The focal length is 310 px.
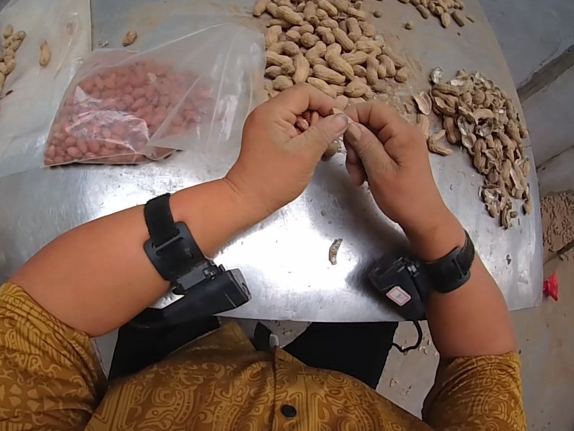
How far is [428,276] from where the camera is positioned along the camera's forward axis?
262 mm

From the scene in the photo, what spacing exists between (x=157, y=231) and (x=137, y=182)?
0.098 metres

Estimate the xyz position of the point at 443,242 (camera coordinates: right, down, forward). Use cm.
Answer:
(13.3, 2.2, 23.6)

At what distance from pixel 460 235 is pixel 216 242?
0.206m

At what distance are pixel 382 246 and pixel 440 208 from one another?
0.089m

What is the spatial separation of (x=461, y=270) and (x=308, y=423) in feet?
0.591

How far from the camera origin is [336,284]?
297 millimetres

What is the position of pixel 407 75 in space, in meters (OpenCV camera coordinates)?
(0.165, -0.185, 0.361)

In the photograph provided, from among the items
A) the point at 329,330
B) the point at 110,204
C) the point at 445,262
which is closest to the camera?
the point at 445,262

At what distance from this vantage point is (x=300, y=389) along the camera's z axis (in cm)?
23.4

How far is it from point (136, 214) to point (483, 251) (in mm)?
404

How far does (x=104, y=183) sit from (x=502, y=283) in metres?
0.514

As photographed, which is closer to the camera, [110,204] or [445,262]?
[445,262]

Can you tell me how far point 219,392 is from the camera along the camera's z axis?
198mm

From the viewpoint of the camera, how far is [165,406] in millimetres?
176

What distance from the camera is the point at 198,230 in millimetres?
213

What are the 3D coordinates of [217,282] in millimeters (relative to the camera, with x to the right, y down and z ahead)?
(-53, 51, 228)

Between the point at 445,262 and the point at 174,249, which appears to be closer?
the point at 174,249

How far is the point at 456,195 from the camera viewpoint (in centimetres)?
35.5

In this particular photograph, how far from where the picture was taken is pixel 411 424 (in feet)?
0.704

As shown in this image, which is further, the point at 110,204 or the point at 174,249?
the point at 110,204

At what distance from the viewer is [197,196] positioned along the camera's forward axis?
21.7 cm

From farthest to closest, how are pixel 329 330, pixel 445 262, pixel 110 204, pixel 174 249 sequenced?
1. pixel 329 330
2. pixel 110 204
3. pixel 445 262
4. pixel 174 249
